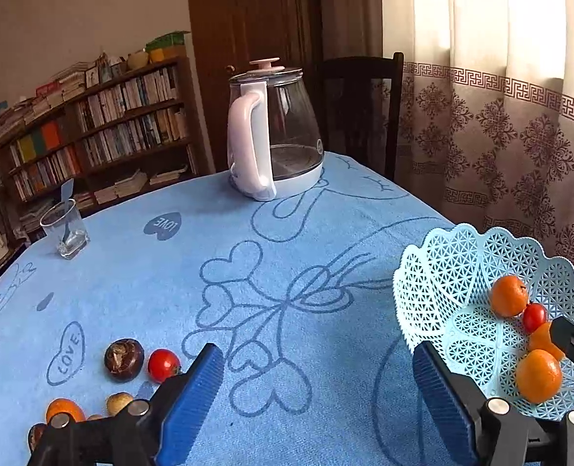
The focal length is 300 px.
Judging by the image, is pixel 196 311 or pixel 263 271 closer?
pixel 196 311

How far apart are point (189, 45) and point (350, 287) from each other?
1.967m

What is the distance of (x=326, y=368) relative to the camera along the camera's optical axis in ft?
0.694

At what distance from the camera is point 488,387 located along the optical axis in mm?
165

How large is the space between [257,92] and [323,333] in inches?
12.04

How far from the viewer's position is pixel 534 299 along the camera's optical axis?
0.214 metres

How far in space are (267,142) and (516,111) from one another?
0.619m

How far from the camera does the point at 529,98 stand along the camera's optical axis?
0.500m

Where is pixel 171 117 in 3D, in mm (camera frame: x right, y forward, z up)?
(-726, 1679, 723)

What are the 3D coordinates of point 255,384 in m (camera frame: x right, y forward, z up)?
(-0.026, 0.208, -0.114)

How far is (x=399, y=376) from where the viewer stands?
195mm

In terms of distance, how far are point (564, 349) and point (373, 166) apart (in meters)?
1.262

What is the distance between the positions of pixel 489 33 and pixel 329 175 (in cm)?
67.8

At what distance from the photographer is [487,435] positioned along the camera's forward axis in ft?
0.175

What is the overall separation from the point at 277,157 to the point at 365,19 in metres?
1.391

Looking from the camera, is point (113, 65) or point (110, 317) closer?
point (110, 317)

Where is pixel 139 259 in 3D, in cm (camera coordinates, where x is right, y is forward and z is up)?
(-19.6, 36.3, -3.0)

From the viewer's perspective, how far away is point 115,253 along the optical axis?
0.385 metres

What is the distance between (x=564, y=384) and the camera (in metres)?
0.137

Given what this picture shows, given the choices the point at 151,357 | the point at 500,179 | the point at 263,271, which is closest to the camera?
the point at 151,357

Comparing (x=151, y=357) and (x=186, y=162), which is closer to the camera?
(x=151, y=357)

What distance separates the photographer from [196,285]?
1.011 feet

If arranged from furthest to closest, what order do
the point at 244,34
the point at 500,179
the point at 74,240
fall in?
the point at 244,34
the point at 500,179
the point at 74,240
